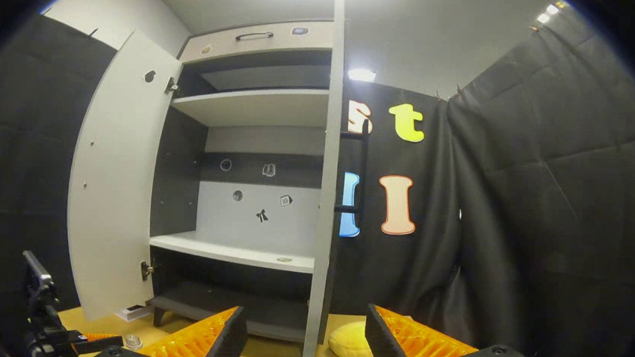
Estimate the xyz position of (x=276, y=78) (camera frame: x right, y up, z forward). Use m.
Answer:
(-0.134, 0.394, 0.757)

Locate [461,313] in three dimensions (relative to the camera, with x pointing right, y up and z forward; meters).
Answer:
(0.677, -0.664, 0.795)

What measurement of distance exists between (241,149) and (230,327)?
2.636 ft

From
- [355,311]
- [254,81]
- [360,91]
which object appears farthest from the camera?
[360,91]

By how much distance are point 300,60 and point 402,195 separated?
78.5cm

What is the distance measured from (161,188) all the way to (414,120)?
1.218 meters

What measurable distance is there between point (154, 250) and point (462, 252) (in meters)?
1.253

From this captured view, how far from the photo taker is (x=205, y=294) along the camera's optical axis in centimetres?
62.4

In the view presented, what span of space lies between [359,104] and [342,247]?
32.42 inches

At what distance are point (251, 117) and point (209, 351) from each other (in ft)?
2.459

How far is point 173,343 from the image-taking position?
7.4 cm

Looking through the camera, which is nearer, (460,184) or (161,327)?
(161,327)

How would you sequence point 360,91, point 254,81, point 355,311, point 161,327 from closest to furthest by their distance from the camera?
1. point 161,327
2. point 254,81
3. point 355,311
4. point 360,91

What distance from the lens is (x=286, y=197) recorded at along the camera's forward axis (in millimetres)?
812

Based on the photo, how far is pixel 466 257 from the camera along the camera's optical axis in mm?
905

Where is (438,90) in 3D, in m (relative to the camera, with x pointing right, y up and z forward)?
(0.786, 0.671, 1.349)

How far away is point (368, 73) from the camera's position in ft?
4.509

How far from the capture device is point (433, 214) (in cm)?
104.1

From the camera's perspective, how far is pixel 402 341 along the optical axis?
8.7cm

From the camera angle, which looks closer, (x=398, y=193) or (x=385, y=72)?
(x=398, y=193)

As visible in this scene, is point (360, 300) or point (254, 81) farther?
point (360, 300)

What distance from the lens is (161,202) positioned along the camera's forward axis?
0.613 meters

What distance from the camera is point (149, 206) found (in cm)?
55.9
